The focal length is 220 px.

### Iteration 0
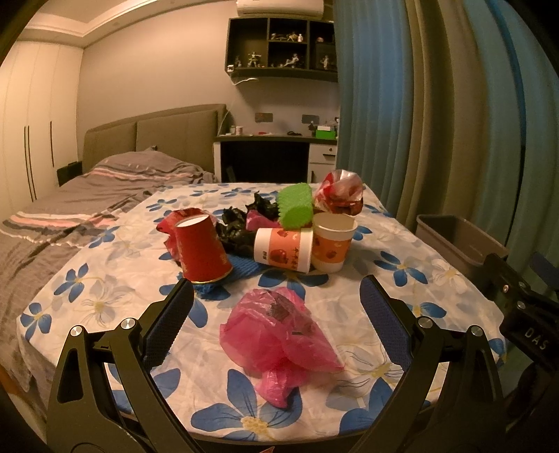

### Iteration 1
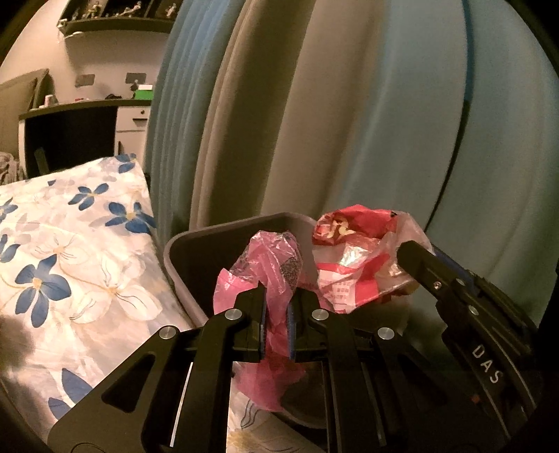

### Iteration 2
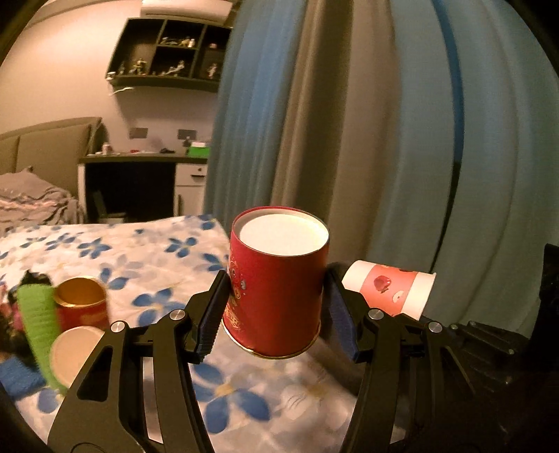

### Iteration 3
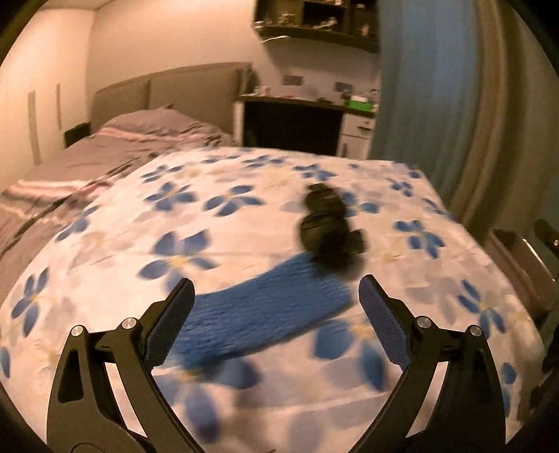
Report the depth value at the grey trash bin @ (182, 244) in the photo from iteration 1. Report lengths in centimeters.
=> The grey trash bin @ (182, 244) in the photo from iteration 1 has a depth from the camera of 20.5 centimeters.
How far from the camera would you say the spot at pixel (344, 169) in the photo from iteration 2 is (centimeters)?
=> Measured from the camera, the spot at pixel (344, 169) in the photo from iteration 2 is 42.9 centimeters away.
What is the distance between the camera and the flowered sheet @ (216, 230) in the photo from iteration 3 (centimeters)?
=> The camera sees the flowered sheet @ (216, 230) in the photo from iteration 3 at a depth of 27.0 centimeters.
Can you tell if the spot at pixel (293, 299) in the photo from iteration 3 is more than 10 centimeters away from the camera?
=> yes
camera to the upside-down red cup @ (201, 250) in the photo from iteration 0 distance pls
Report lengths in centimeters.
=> Along the camera's viewing axis, the upside-down red cup @ (201, 250) in the photo from iteration 0 is 26.3 centimeters out.
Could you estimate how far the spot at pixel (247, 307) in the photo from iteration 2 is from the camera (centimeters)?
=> The spot at pixel (247, 307) in the photo from iteration 2 sits 10.9 centimeters from the camera.
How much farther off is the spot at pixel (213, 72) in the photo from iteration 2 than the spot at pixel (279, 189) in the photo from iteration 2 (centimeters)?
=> The depth gap between the spot at pixel (279, 189) in the photo from iteration 2 and the farther spot at pixel (213, 72) in the photo from iteration 2 is 85.9 centimeters.
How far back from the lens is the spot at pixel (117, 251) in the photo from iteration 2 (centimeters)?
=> Along the camera's viewing axis, the spot at pixel (117, 251) in the photo from iteration 2 is 38.0 centimeters out.
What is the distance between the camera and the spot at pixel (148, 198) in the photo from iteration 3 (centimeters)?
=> Measured from the camera, the spot at pixel (148, 198) in the photo from iteration 3 is 32.8 centimeters away.
